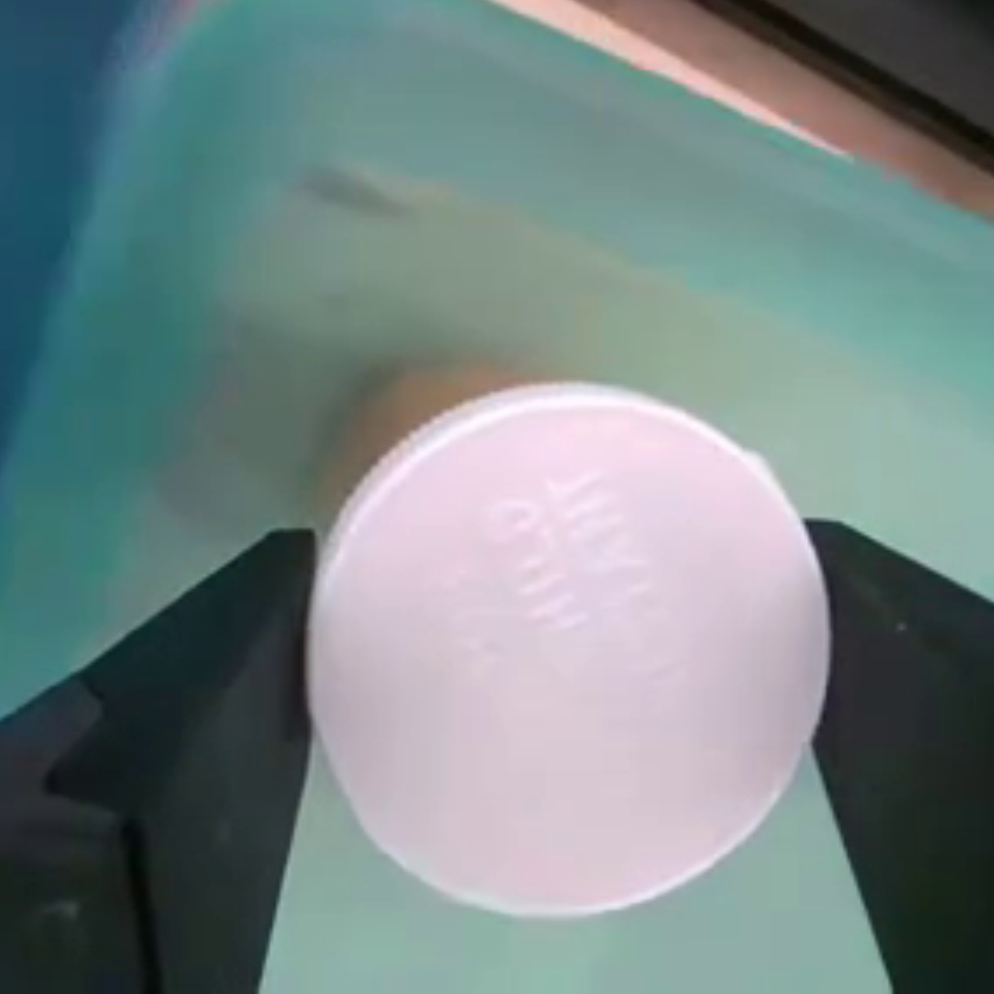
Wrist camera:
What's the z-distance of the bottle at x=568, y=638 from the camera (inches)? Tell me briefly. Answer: The bottle at x=568, y=638 sits 3.7 inches from the camera.
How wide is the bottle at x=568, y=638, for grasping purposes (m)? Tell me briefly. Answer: The width of the bottle at x=568, y=638 is 0.043 meters.
